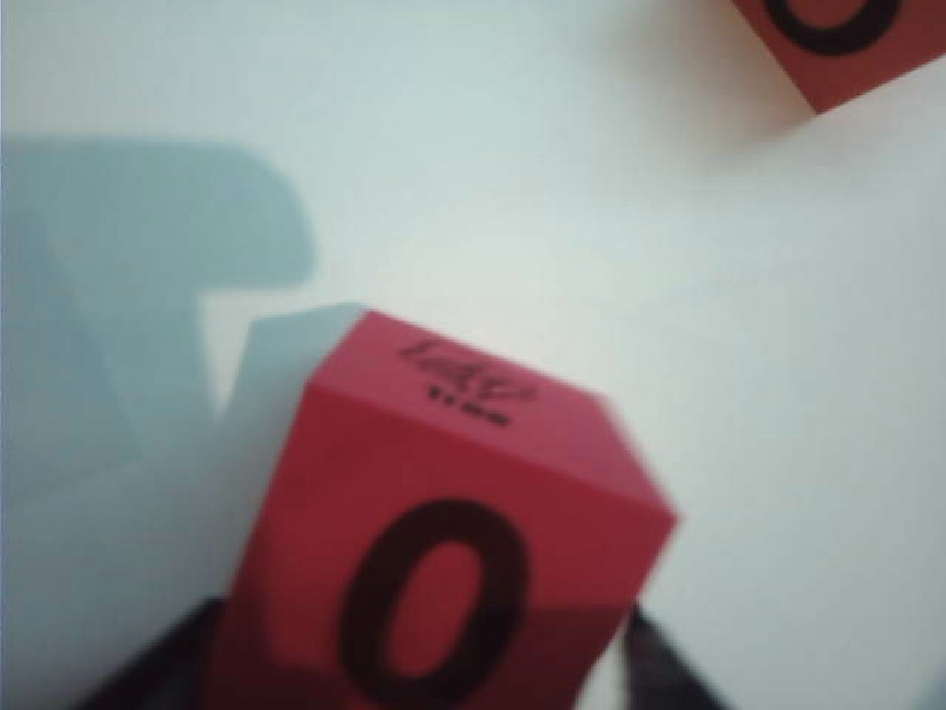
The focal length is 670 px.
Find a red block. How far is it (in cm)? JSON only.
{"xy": [461, 531], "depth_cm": 8.3}
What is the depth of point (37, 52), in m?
0.128
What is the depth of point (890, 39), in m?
0.132
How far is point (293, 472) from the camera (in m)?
0.079
